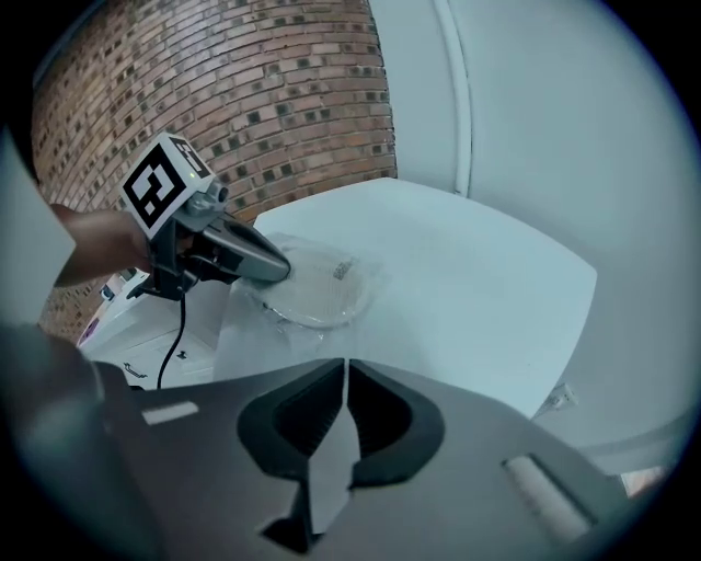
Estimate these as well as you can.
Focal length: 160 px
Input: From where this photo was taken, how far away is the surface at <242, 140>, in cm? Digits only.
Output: 46.7
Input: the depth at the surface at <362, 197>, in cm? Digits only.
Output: 49.6
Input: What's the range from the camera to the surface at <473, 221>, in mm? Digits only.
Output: 282
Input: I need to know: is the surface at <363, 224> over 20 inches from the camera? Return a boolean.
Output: False
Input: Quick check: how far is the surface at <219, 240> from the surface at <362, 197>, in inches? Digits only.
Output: 18.0
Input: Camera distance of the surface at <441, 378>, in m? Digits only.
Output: 0.112
